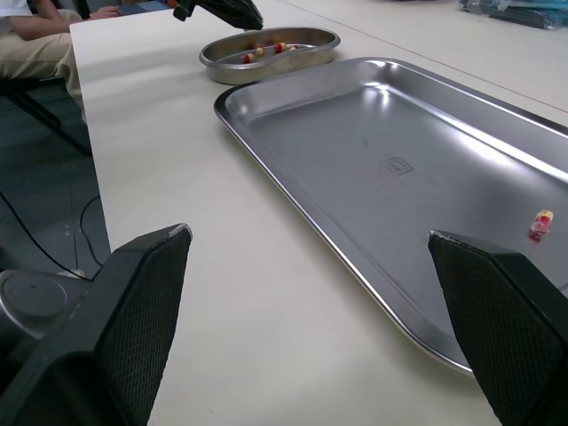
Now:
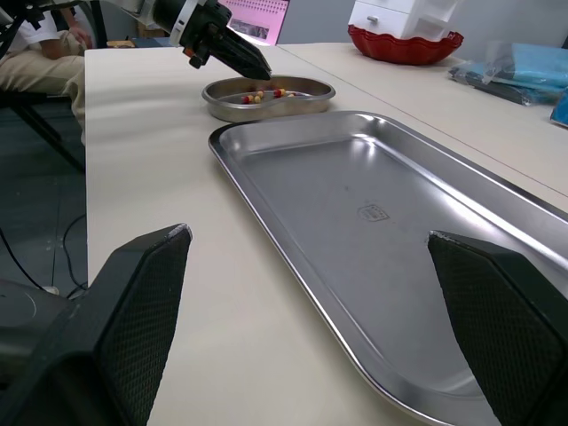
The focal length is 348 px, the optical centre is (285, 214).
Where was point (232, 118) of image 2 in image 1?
[235, 80]
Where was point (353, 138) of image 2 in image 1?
[365, 88]
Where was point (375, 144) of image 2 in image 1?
[389, 91]
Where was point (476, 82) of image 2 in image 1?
[491, 10]
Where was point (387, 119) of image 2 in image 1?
[400, 62]
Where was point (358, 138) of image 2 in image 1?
[370, 86]
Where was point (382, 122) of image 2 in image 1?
[394, 66]
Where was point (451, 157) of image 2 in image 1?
[473, 97]
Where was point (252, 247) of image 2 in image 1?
[275, 214]
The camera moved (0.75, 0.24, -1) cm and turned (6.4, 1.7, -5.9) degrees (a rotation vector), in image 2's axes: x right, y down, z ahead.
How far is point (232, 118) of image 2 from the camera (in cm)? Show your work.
Same point in image 1: (235, 80)
Lens distortion: small
Corrected for the turn = (235, 80) rotated by (-6.4, -1.7, 5.9) degrees = (238, 118)
Shift in x = 238 - 232 = 6 px, too small to triangulate
Depth by eye: about 40.4 cm
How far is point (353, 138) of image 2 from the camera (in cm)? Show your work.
Same point in image 1: (365, 88)
Lens distortion: small
Corrected for the turn = (365, 88) rotated by (-6.4, -1.7, 5.9) degrees = (362, 139)
Shift in x = 362 - 353 = 9 px, too small to triangulate
Depth by eye: about 38.8 cm
